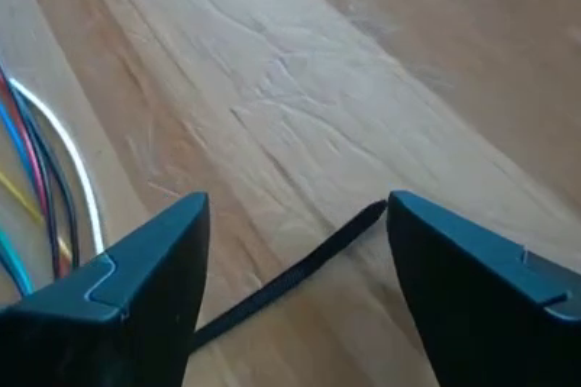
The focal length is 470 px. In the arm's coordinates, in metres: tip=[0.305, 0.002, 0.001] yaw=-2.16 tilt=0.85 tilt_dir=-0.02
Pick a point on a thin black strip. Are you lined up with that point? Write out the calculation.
Thin black strip: at (290, 279)
Spot straight below the gripper: (332, 222)
Error right in the picture ~ -0.012 m
Error up in the picture ~ -0.014 m
Picture right, in the arm's axes = (cos(yaw), sin(yaw)) = (cos(-2.16), sin(-2.16)) = (-0.556, -0.831)
Picture up, in the arm's axes = (-sin(yaw), cos(yaw)) = (0.831, -0.556)
Move = error right * picture right + error up * picture up = -0.012 * (-0.556, -0.831) + (-0.014) * (0.831, -0.556) = (-0.005, 0.018) m
New position = tip + move = (0.305, 0.002) + (-0.005, 0.018) = (0.300, 0.020) m
Distance to move = sqrt((-0.005)**2 + 0.018**2) = 0.019 m
Lined up (within 0.02 m)? 0.019 < 0.02, so yes
